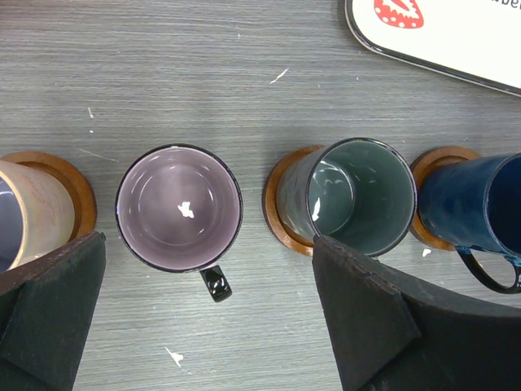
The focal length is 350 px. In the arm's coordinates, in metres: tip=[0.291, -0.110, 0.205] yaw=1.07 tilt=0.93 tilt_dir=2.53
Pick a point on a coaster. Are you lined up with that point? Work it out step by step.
Coaster: at (45, 162)
Where the gripper would land if lowered vertically: (183, 227)
Offset right in the image ≈ -0.123 m
Offset up in the image ≈ 0.058 m
Image right, in the arm's axes = (cos(yaw), sin(yaw)) = (cos(1.07), sin(1.07)) = (0.480, 0.877)
Image up, in the arm's axes = (-sin(yaw), cos(yaw)) = (-0.877, 0.480)
Move = offset right · image right + offset up · image up = -0.123 · (0.480, 0.877) + 0.058 · (-0.877, 0.480) = (-0.110, -0.080) m
New position = tip + move = (0.291, -0.110) + (-0.110, -0.080) = (0.181, -0.190) m
Length of the move = √((-0.110)² + (-0.080)²) = 0.136 m
Lined up (within 0.02 m)? 0.136 ≥ 0.02, so no
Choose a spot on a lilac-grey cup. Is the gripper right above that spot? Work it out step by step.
Lilac-grey cup: at (179, 201)
Where the gripper would land if lowered vertically: (183, 227)
Offset right in the image ≈ -0.003 m
Offset up in the image ≈ 0.024 m
Image right, in the arm's axes = (cos(yaw), sin(yaw)) = (cos(1.07), sin(1.07)) = (0.480, 0.877)
Image up, in the arm's axes = (-sin(yaw), cos(yaw)) = (-0.877, 0.480)
Move = offset right · image right + offset up · image up = -0.003 · (0.480, 0.877) + 0.024 · (-0.877, 0.480) = (-0.022, 0.009) m
New position = tip + move = (0.291, -0.110) + (-0.022, 0.009) = (0.269, -0.101) m
Length of the move = √((-0.022)² + 0.009²) = 0.024 m
Lined up (within 0.02 m)? 0.024 ≥ 0.02, so no
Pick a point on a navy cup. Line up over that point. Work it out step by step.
Navy cup: at (476, 186)
Where the gripper would land if lowered vertically: (183, 227)
Offset right in the image ≈ 0.237 m
Offset up in the image ≈ 0.035 m
Image right, in the arm's axes = (cos(yaw), sin(yaw)) = (cos(1.07), sin(1.07)) = (0.480, 0.877)
Image up, in the arm's axes = (-sin(yaw), cos(yaw)) = (-0.877, 0.480)
Move = offset right · image right + offset up · image up = 0.237 · (0.480, 0.877) + 0.035 · (-0.877, 0.480) = (0.083, 0.225) m
New position = tip + move = (0.291, -0.110) + (0.083, 0.225) = (0.374, 0.115) m
Length of the move = √(0.083² + 0.225²) = 0.240 m
Lined up to begin with (within 0.02 m)? 0.240 ≥ 0.02, so no
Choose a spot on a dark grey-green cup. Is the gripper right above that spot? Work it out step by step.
Dark grey-green cup: at (347, 187)
Where the gripper would land if lowered vertically: (183, 227)
Offset right in the image ≈ 0.163 m
Offset up in the image ≈ 0.039 m
Image right, in the arm's axes = (cos(yaw), sin(yaw)) = (cos(1.07), sin(1.07)) = (0.480, 0.877)
Image up, in the arm's axes = (-sin(yaw), cos(yaw)) = (-0.877, 0.480)
Move = offset right · image right + offset up · image up = 0.163 · (0.480, 0.877) + 0.039 · (-0.877, 0.480) = (0.044, 0.162) m
New position = tip + move = (0.291, -0.110) + (0.044, 0.162) = (0.335, 0.052) m
Length of the move = √(0.044² + 0.162²) = 0.168 m
Lined up (within 0.02 m)? 0.168 ≥ 0.02, so no
